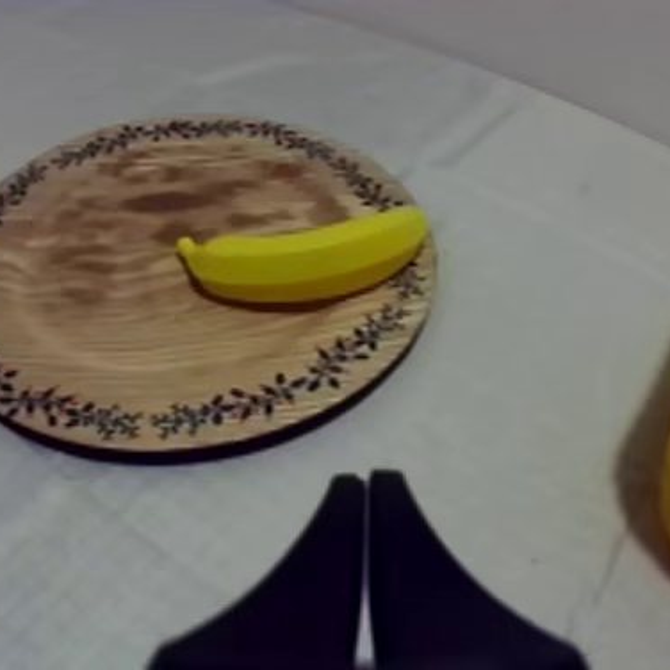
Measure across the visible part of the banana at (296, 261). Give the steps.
Real span ~ 12.4 cm
Edge pixels: (195, 276), (420, 245)
Apparent span = sqrt((420 - 195)**2 + (276 - 245)**2) = 227 px
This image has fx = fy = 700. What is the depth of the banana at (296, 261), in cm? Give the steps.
Depth = focal length * real span / apparent span = 700 * 12.4 / 227 = 38.2 cm
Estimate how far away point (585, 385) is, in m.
0.366
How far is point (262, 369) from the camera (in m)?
0.334
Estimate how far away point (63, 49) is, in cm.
57.3
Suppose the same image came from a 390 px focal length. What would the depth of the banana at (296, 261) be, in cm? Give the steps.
Depth = focal length * real span / apparent span = 390 * 12.4 / 227 = 21.3 cm
